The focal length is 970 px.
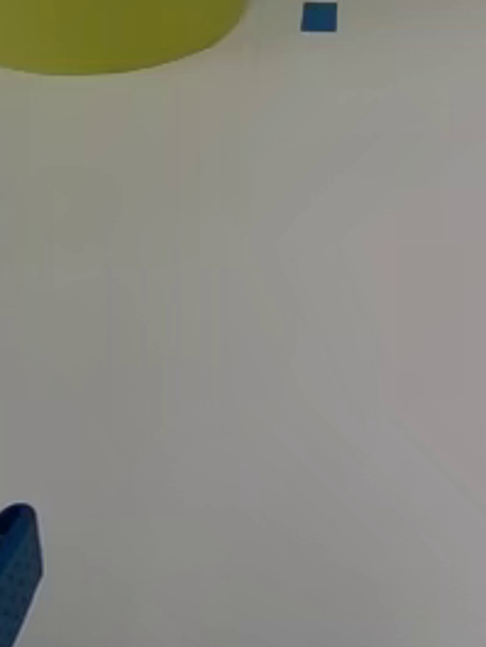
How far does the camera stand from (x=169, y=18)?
0.453m

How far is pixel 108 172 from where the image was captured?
15.56 inches

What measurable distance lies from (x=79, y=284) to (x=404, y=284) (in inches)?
4.46

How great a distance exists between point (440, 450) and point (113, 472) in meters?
0.094

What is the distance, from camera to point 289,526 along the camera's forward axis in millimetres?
262

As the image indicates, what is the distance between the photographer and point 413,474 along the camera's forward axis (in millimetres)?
273

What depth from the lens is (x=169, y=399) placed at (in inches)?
11.79

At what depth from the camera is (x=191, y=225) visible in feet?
1.199

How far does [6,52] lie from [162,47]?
7.3 centimetres

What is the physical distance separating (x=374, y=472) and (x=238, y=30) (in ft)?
0.972

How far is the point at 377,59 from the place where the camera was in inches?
18.38

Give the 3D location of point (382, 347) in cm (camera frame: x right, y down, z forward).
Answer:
(4.6, 0.8, 31.2)

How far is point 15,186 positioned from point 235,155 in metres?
0.089

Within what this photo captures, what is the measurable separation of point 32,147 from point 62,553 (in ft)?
0.678

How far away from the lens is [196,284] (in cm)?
34.0

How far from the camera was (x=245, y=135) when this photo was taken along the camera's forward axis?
41.4cm

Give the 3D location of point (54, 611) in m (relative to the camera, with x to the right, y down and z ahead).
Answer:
(-0.045, 0.070, 0.247)

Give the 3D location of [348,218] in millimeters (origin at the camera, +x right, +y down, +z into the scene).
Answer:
(41, -41, 366)
